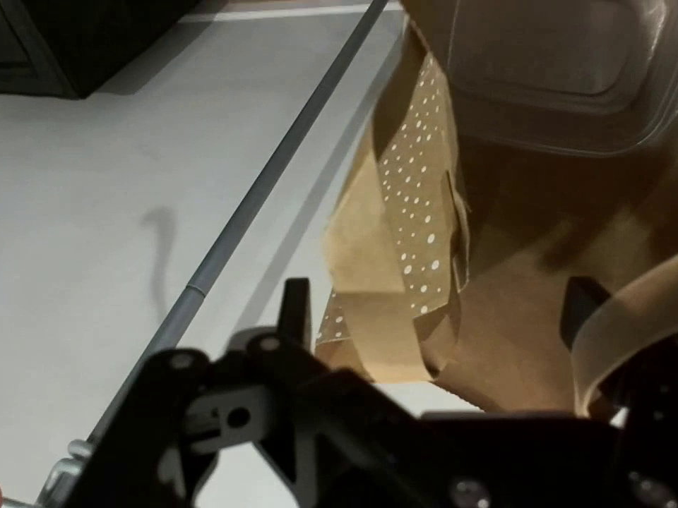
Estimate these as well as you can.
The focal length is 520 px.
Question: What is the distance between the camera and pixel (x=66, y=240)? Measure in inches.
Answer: roughly 39.8 inches

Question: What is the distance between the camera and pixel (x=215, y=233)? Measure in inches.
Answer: roughly 37.8 inches

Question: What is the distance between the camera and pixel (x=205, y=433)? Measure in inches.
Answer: roughly 4.5 inches

